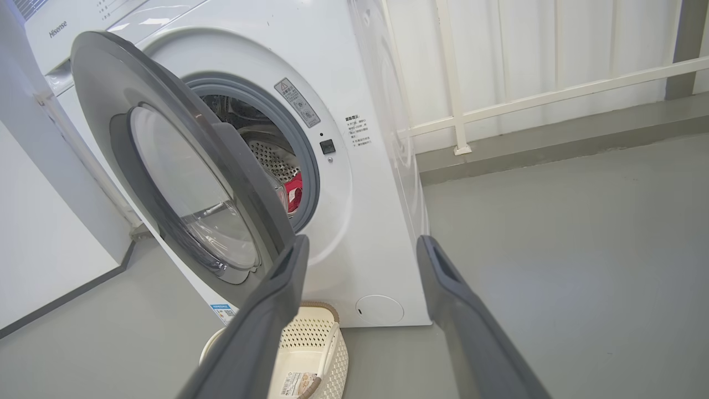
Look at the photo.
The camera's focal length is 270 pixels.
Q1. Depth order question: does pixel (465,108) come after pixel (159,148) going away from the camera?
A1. yes

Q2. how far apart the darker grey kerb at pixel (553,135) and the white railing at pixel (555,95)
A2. 15.0cm

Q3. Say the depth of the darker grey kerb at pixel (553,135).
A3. 103.5cm

